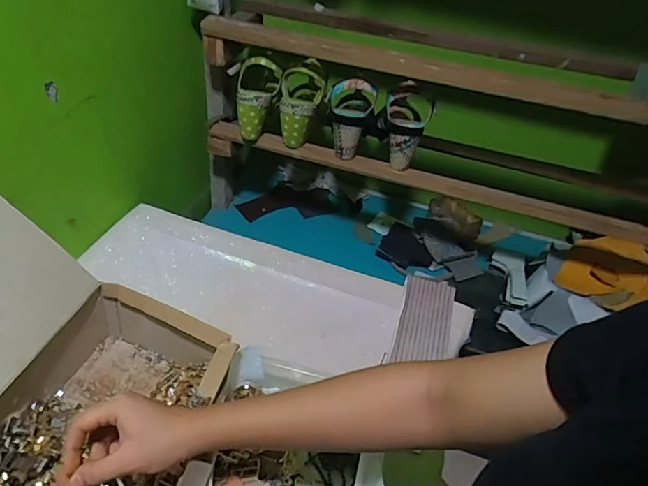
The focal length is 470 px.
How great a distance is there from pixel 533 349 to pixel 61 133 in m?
0.631

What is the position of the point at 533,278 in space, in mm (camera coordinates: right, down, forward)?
(435, 75, 1010)

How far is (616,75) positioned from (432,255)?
1.516ft

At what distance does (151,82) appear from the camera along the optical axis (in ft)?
2.694

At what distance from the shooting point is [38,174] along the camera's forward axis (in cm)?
61.9

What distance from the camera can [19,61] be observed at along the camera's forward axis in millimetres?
558

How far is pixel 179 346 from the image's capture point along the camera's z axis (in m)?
0.603

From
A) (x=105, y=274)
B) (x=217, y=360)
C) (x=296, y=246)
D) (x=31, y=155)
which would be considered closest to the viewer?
(x=217, y=360)

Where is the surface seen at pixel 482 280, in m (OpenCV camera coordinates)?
(0.337, 0.080, 1.031)

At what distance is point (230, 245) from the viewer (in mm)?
801

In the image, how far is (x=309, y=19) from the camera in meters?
0.901

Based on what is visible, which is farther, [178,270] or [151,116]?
[151,116]

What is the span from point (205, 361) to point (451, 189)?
52.2 cm

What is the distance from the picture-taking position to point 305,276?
0.776 m

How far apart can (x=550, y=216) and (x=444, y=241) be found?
280 mm

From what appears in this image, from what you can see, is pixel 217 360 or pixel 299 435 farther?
pixel 217 360

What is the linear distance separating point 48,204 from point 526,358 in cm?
64.2

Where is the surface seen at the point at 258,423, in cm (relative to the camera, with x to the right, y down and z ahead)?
(-5.6, 15.3, 39.5)

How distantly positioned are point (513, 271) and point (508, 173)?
0.690ft

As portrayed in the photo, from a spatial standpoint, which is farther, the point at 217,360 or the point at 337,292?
the point at 337,292

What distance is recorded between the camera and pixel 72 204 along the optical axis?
0.690 metres

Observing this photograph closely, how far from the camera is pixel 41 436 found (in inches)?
19.96

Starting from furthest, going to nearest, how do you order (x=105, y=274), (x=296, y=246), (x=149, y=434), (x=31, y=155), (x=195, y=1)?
(x=296, y=246)
(x=195, y=1)
(x=105, y=274)
(x=31, y=155)
(x=149, y=434)
